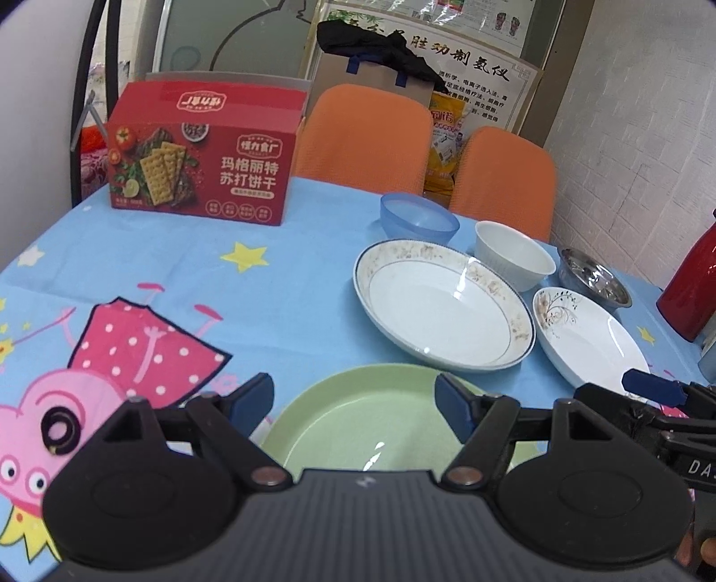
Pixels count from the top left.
Measured point to point, the flower-patterned white plate at (586, 331) and the steel bowl at (593, 278) are 13.8 centimetres apart.
Measured point to point, the gold-rimmed white plate at (443, 305) and the green plate at (358, 421) are 17.0 centimetres apart.
Measured point to point, the red cracker box at (202, 157) and the blue cartoon tablecloth at (224, 291) are 15.9 centimetres apart.
Measured point to point, pixel (143, 314) and pixel (303, 191) are 30.8 centimetres apart.
Measured point to point, pixel (494, 42) and pixel (149, 206) are 139.6 centimetres apart.
Measured point to point, pixel (402, 36) and pixel (300, 156) are 72.2 centimetres apart.
The flower-patterned white plate at (586, 331) is farther from the camera than the blue cartoon tablecloth at (224, 291) by 9.5 centimetres.
The estimated depth of the steel bowl at (593, 278) from the camera is 44.2 centimetres.
